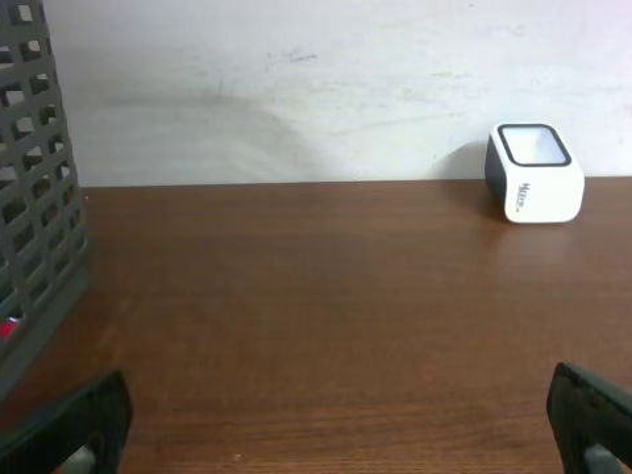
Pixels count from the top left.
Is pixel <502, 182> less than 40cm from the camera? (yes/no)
no

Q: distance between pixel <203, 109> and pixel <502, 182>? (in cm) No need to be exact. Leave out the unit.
41

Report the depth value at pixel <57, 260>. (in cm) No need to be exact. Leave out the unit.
37

